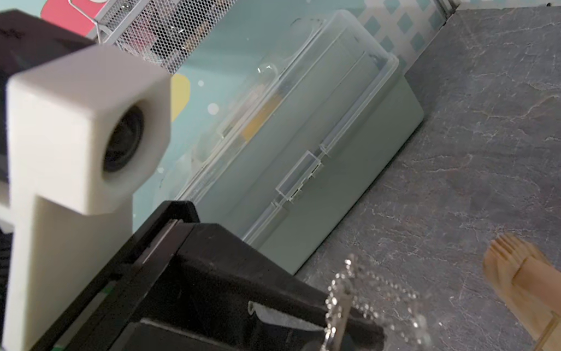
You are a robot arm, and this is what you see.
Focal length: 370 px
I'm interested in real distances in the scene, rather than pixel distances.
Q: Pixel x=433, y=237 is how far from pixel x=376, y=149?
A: Approx. 0.164 m.
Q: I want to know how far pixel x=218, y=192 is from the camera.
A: Approx. 0.532 m.
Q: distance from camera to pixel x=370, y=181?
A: Approx. 0.571 m.
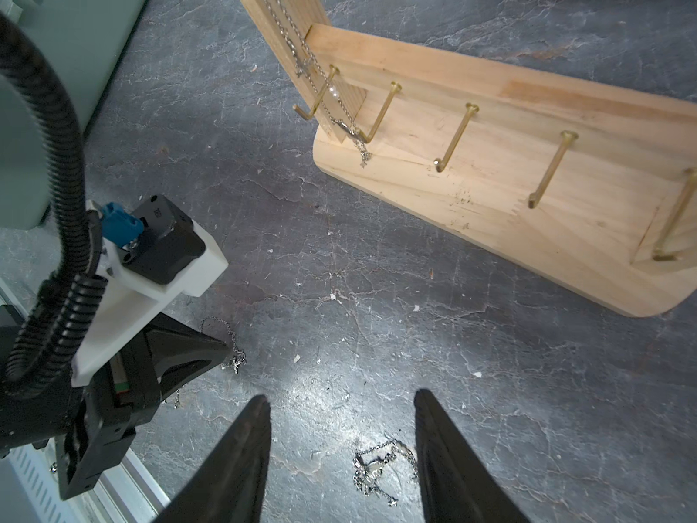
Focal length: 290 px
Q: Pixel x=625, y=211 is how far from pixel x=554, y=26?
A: Approx. 0.137 m.
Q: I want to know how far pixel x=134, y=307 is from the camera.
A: Approx. 0.155 m.
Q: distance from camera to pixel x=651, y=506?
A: Approx. 0.160 m.
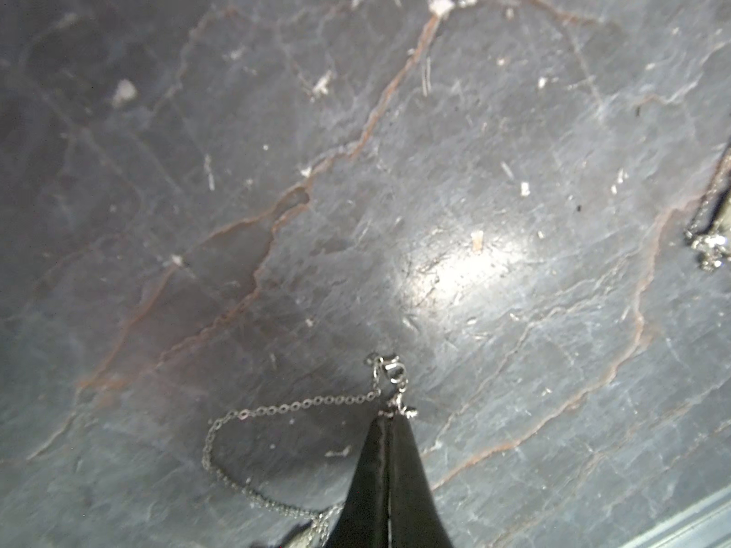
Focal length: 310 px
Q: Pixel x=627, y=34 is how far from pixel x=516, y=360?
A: Approx. 0.092 m.
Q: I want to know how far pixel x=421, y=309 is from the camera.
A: Approx. 0.089 m.
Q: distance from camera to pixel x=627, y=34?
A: Approx. 0.075 m.
